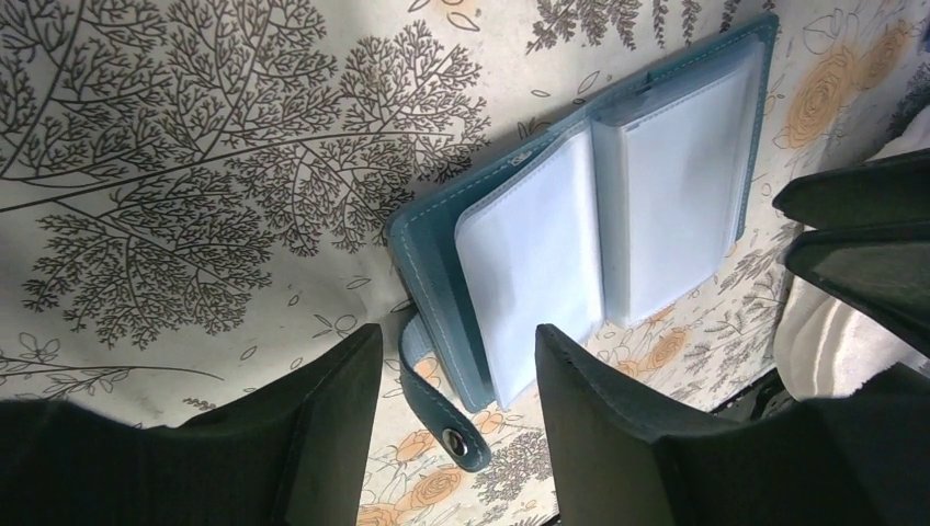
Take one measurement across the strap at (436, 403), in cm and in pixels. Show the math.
True size ≈ 4.8 cm
Endpoints: (401, 335), (472, 471)
Apparent size = √((472 - 401)² + (471 - 335)²) = 153 px
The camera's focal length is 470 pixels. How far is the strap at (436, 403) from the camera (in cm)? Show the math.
Distance = focal length · true size / apparent size = 470 · 4.8 / 153 = 14.7 cm
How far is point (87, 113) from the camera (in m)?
0.094
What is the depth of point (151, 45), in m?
0.093
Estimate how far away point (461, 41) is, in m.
0.122
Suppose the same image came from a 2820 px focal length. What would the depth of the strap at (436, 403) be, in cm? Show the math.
Distance = focal length · true size / apparent size = 2820 · 4.8 / 153 = 88.5 cm
